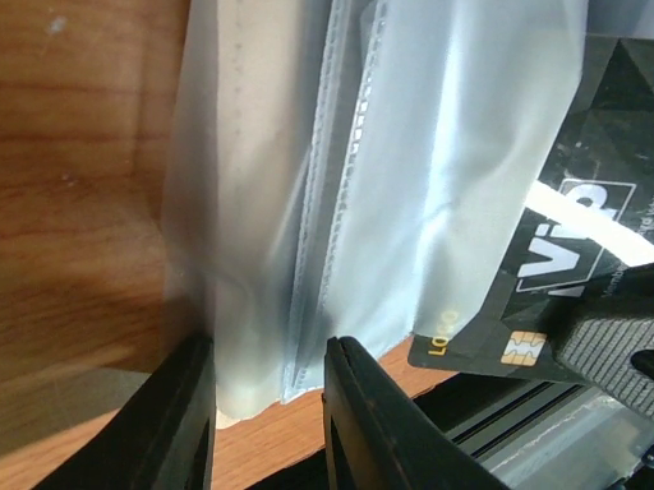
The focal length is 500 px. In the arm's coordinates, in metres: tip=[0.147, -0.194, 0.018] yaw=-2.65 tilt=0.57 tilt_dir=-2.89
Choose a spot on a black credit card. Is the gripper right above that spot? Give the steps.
Black credit card: pixel (609, 163)
Where the gripper would land: (260, 359)
Offset right in the picture ≈ 0.067 m
Offset up in the picture ≈ 0.032 m
Picture right, in the arm's axes = (cos(yaw), sin(yaw)) = (cos(-2.65), sin(-2.65)) = (-0.882, -0.472)
Picture up, in the arm's axes = (-sin(yaw), cos(yaw)) = (0.472, -0.882)
Move = offset right · picture right + offset up · picture up = 0.067 · (-0.882, -0.472) + 0.032 · (0.472, -0.882) = (-0.044, -0.060) m
New position = tip + move = (0.147, -0.194) + (-0.044, -0.060) = (0.103, -0.254) m
Distance to move = √((-0.044)² + (-0.060)²) = 0.074 m
Lined up (within 0.02 m)? 0.074 ≥ 0.02, so no
